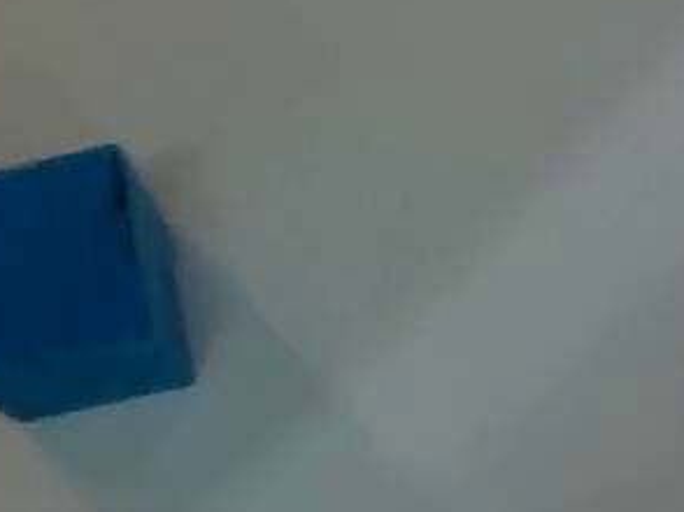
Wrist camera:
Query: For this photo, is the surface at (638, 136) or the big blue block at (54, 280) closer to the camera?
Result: the big blue block at (54, 280)
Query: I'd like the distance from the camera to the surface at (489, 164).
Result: around 0.386 m
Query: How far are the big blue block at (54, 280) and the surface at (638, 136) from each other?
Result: around 0.162 m
